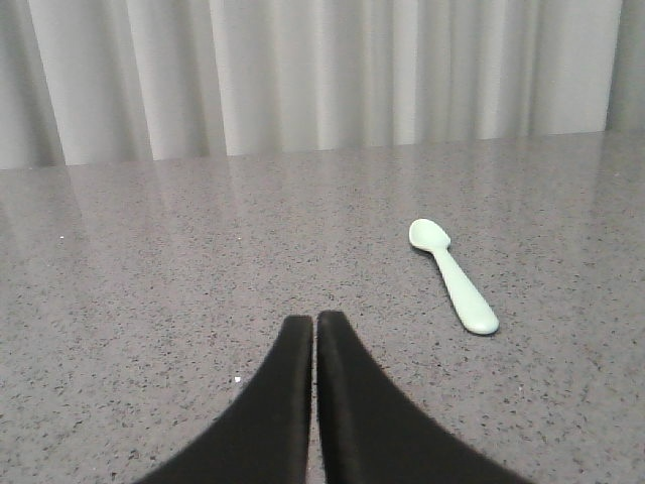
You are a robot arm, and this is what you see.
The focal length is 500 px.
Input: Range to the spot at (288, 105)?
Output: 31.6 inches
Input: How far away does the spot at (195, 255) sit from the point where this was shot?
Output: 17.7 inches
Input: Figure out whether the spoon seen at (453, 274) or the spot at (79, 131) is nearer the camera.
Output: the spoon seen at (453, 274)
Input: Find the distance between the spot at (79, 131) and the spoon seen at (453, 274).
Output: 25.5 inches
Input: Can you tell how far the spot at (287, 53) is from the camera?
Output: 30.4 inches
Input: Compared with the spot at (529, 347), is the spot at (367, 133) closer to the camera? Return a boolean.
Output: false
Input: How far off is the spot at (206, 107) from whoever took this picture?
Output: 31.4 inches
